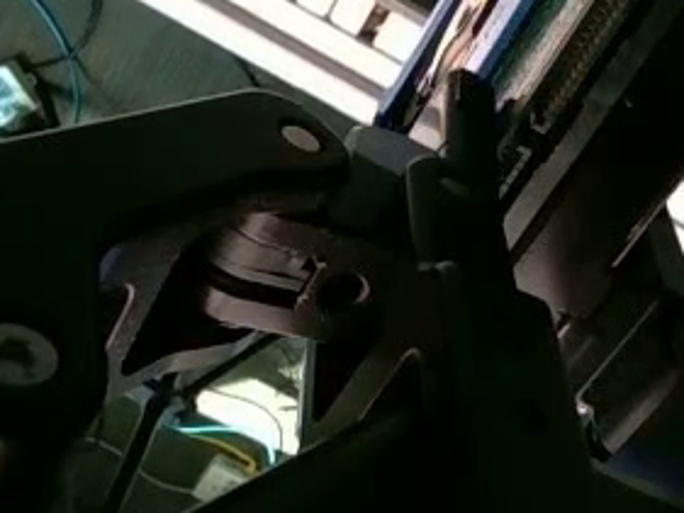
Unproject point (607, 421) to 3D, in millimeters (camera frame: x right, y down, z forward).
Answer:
(35, 22, 126)

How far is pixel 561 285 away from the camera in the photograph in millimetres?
130

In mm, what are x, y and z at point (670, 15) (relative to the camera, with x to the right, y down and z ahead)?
(39, -29, 111)

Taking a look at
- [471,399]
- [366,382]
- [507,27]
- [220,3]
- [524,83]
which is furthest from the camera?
[220,3]

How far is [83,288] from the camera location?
81 millimetres

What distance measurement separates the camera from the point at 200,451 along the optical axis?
1.732 m

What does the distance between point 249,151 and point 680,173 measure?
0.182 ft

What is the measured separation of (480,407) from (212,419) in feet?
5.389

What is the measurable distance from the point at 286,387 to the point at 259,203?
1.558 meters

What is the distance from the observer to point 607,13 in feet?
0.393

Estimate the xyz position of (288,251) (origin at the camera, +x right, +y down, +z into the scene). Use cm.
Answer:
(-0.6, -0.1, 11.1)

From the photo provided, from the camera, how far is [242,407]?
1.673 m

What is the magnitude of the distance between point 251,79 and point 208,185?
128.5cm

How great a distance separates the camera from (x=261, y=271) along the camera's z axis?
11.1 cm

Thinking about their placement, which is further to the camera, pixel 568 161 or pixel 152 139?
pixel 568 161

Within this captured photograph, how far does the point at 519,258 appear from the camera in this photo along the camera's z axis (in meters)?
0.128

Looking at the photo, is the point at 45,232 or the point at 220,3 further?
the point at 220,3

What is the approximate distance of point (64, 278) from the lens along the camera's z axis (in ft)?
0.266

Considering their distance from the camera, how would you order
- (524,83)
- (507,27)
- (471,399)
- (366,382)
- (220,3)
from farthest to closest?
(220,3) > (507,27) > (524,83) > (366,382) > (471,399)

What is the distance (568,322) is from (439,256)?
4.1 cm

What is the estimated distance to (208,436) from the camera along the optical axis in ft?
5.616

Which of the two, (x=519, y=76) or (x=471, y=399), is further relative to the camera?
(x=519, y=76)

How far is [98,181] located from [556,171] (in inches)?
2.31
